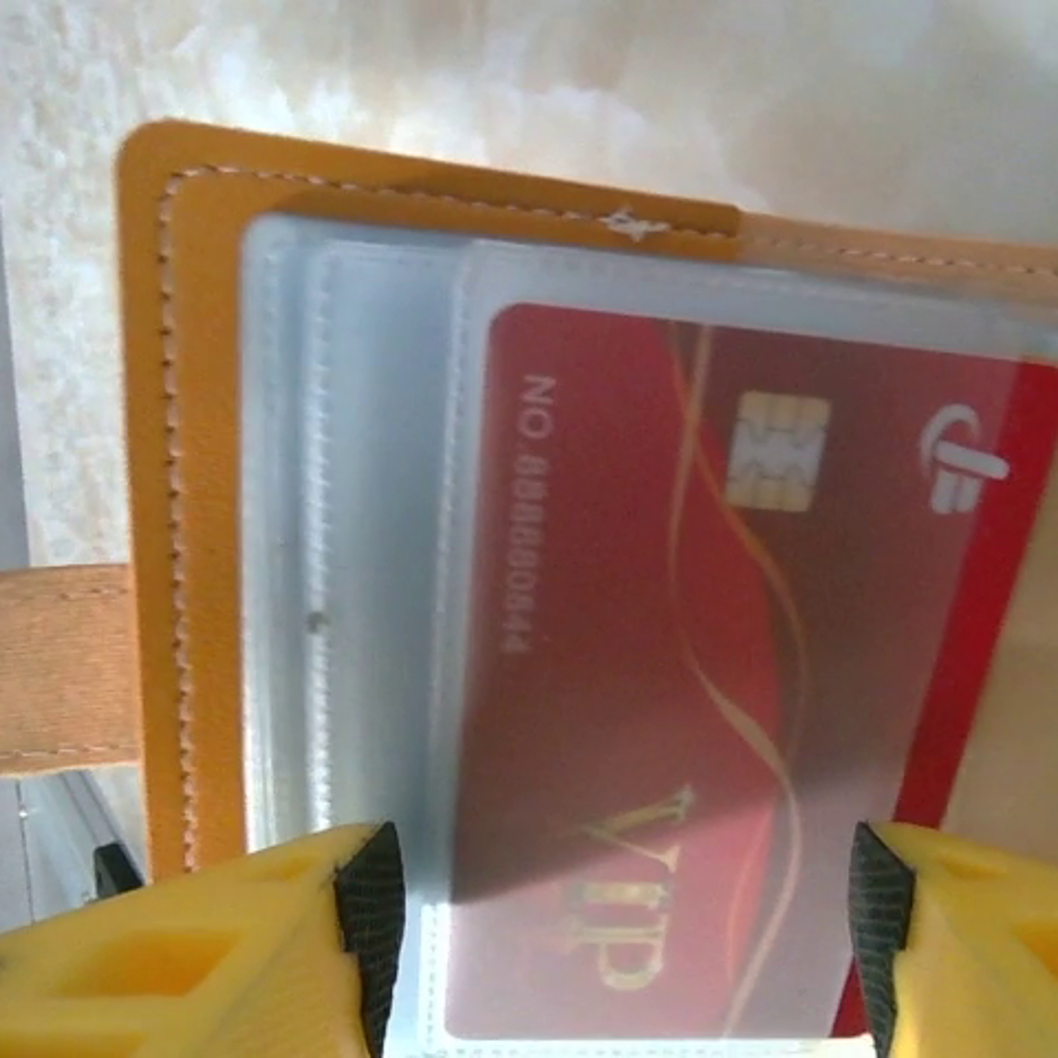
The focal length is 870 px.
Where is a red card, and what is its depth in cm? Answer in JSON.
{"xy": [750, 538], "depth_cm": 8.2}
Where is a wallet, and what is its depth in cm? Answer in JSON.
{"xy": [624, 541], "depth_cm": 8.0}
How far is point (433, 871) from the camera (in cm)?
9.3
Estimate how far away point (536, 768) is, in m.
0.089
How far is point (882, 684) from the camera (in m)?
0.090
